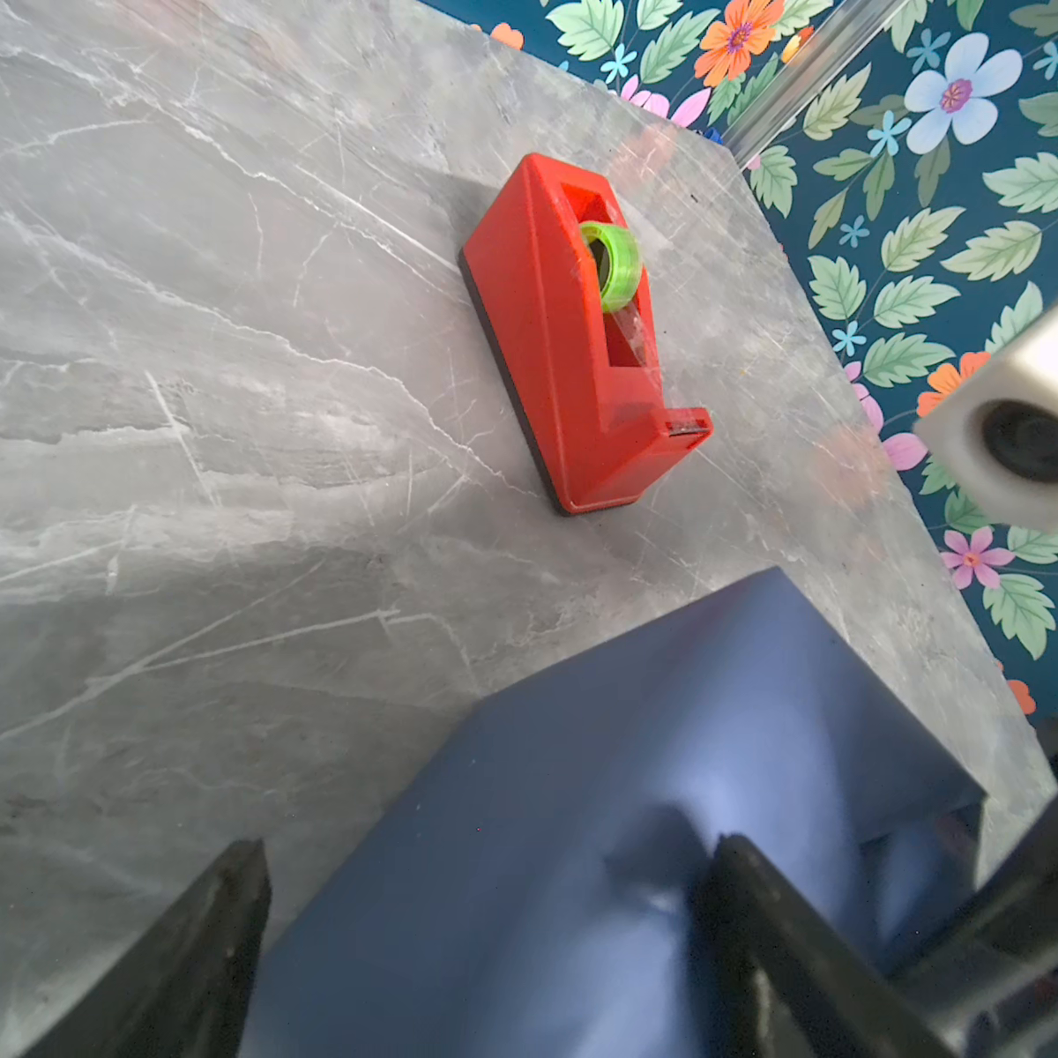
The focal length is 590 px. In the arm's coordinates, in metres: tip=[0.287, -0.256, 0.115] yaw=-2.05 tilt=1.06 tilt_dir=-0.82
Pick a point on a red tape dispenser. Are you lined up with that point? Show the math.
Red tape dispenser: pixel (581, 349)
Spot straight below the gripper: (485, 876)
Offset right in the picture: about 0.088 m
Offset up in the picture: about 0.202 m
Picture right, in the arm's axes = (cos(yaw), sin(yaw)) = (cos(-2.05), sin(-2.05)) = (-0.461, -0.887)
Picture up, in the arm's axes = (-sin(yaw), cos(yaw)) = (0.887, -0.461)
Move = offset right * picture right + offset up * picture up = 0.088 * (-0.461, -0.887) + 0.202 * (0.887, -0.461) = (0.139, -0.171) m
Target = tip + move = (0.287, -0.256) + (0.139, -0.171) = (0.426, -0.427) m
Distance to move = sqrt(0.139^2 + (-0.171)^2) = 0.220 m
Lined up (within 0.02 m)? 0.220 >= 0.02, so no
